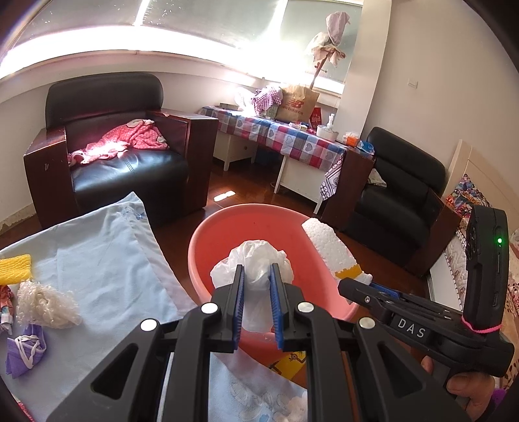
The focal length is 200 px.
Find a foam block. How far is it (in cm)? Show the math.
Position in the image: (331, 248)
Opposite edges: (324, 263), (345, 245)
Apparent span = √((345 − 324)² + (263 − 245)²) = 28 px
Actual span ≈ 2.7 cm
Distance = focal length × actual span ÷ apparent span = 200 × 2.7 ÷ 28 = 19.3 cm
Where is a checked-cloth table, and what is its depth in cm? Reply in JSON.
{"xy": [282, 136], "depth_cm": 131.5}
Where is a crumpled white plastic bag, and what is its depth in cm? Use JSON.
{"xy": [255, 260], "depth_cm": 12.9}
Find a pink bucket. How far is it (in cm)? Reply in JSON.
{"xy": [227, 221], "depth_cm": 29.1}
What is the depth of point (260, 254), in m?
0.132
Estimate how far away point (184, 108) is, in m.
1.434
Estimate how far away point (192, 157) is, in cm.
90.0
